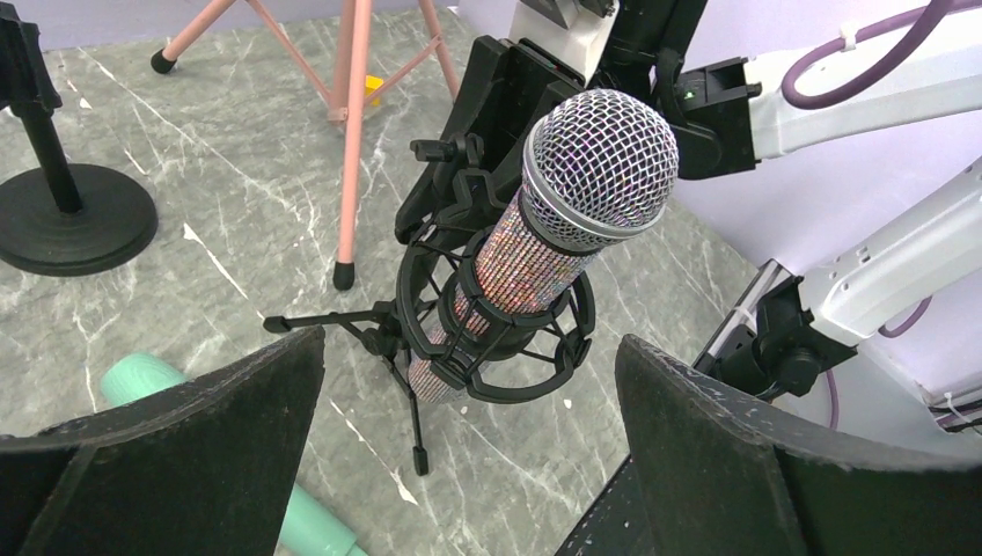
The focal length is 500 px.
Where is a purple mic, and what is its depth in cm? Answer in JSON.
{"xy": [601, 151], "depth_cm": 15.1}
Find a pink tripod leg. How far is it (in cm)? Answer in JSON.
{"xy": [363, 60], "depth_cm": 41.4}
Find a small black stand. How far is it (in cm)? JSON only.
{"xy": [73, 236], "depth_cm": 39.7}
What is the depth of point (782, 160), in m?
0.688
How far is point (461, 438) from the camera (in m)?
0.428
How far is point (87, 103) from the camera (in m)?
0.500
